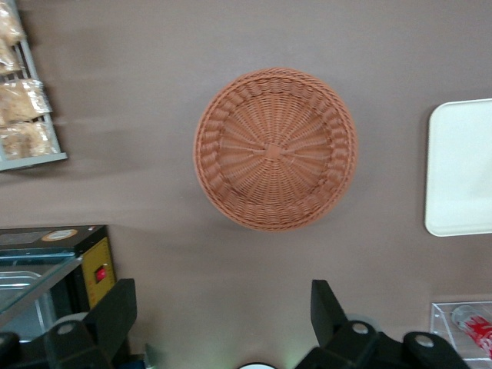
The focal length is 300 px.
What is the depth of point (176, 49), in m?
0.556
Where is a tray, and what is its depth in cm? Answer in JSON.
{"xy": [460, 165], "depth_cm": 58.0}
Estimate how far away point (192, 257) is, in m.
0.649
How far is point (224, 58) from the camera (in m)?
0.556
